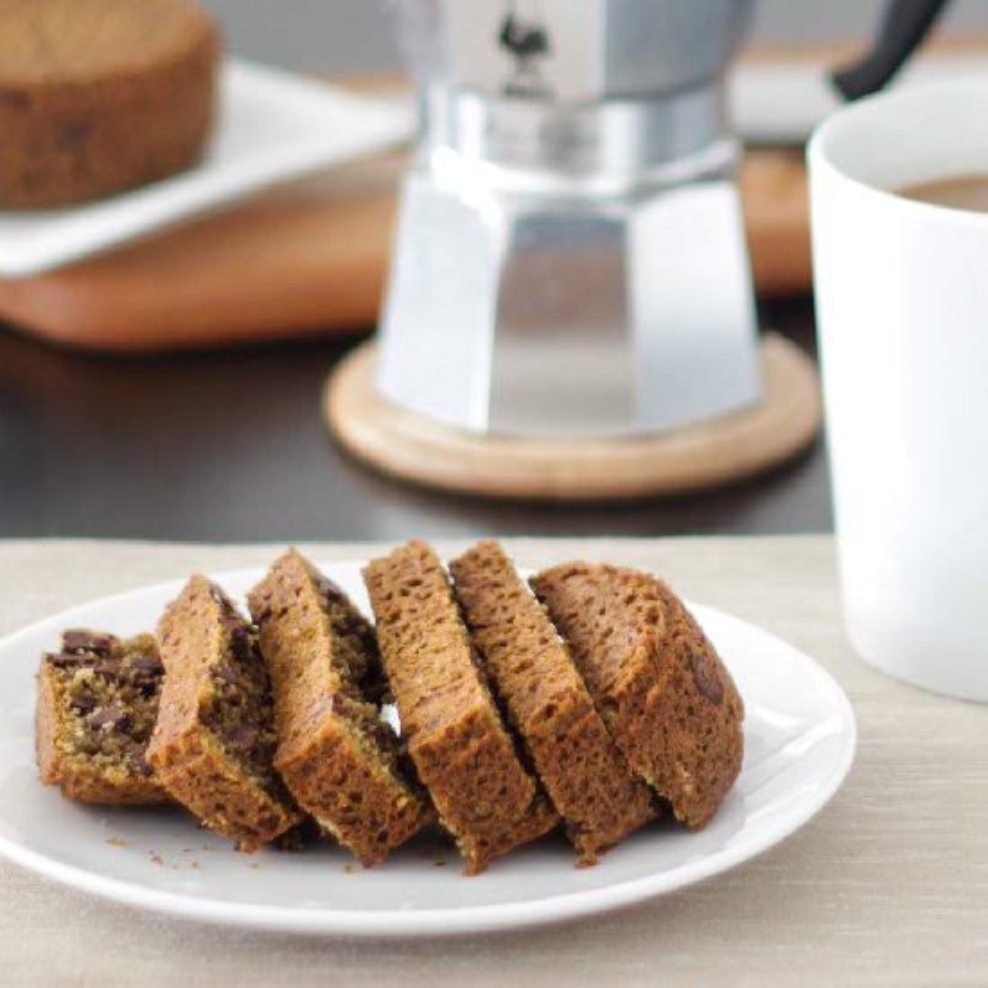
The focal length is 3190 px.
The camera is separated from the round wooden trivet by 82.3 cm.
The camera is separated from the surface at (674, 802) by 61.2 cm.
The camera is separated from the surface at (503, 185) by 82.5 cm.
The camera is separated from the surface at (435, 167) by 84.1 cm.
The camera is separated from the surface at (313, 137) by 99.3 cm.
